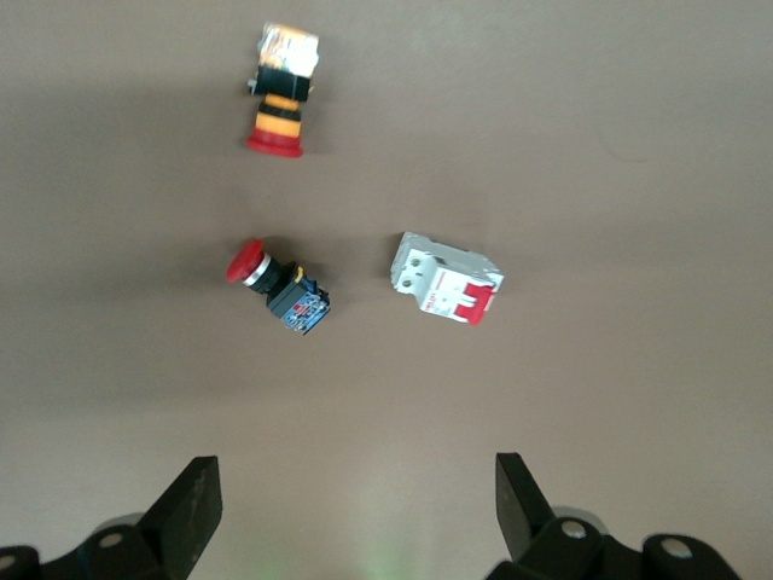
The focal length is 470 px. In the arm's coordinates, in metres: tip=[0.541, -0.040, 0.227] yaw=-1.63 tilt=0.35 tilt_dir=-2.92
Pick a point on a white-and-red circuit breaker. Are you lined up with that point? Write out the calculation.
White-and-red circuit breaker: at (454, 283)
Spot straight below the gripper: (343, 241)
Error right in the picture ≈ 0.076 m
Error up in the picture ≈ -0.011 m
Picture right, in the arm's axes = (cos(yaw), sin(yaw)) = (cos(-1.63), sin(-1.63)) = (-0.059, -0.998)
Picture up, in the arm's axes = (-sin(yaw), cos(yaw)) = (0.998, -0.059)
Move = error right · picture right + error up · picture up = 0.076 · (-0.059, -0.998) + (-0.011) · (0.998, -0.059) = (-0.015, -0.075) m
Goal = tip + move = (0.541, -0.040) + (-0.015, -0.075) = (0.526, -0.115) m
Distance to move = √((-0.015)² + (-0.075)²) = 0.076 m
Lined up (within 0.02 m)? 0.076 ≥ 0.02, so no
